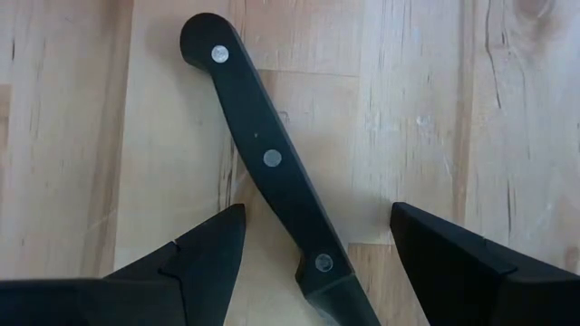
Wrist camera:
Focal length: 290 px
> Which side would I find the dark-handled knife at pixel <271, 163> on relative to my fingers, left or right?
left
